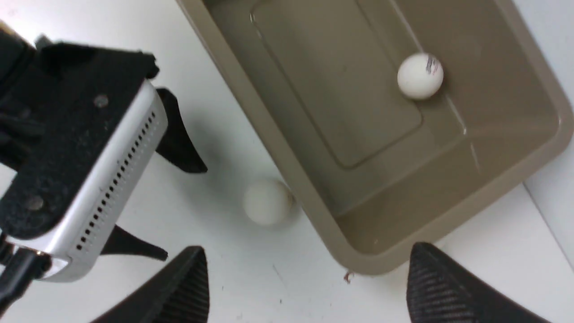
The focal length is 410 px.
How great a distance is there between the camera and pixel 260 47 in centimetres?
36.1

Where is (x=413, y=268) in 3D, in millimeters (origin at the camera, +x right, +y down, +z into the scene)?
(33, 28, 113)

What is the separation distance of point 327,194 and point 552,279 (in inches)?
9.85

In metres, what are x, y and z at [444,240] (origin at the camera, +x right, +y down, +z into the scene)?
(0.141, 0.068, 0.387)

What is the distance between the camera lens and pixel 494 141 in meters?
0.357

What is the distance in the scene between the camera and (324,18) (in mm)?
377

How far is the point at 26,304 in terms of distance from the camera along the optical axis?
30.7cm

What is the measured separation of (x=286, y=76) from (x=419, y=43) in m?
0.135

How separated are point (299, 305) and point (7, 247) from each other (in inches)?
9.79

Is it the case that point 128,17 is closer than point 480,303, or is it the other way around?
point 480,303

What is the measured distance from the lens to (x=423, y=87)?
0.352 metres

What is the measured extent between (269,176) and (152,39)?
152 millimetres

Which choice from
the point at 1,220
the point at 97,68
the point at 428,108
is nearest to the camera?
the point at 1,220

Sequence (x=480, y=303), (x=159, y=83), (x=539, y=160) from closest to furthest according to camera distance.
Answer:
(x=480, y=303), (x=539, y=160), (x=159, y=83)

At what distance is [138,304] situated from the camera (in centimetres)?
8.4

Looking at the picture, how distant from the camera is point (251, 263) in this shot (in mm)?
345

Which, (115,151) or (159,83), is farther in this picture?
(159,83)

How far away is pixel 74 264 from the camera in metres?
0.152

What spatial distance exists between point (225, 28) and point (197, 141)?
0.334ft

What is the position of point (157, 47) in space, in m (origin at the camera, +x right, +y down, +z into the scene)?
(-0.117, -0.103, 0.345)

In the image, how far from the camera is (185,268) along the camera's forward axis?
0.099 meters

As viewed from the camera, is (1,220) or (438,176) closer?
(1,220)

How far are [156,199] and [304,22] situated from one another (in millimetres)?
205
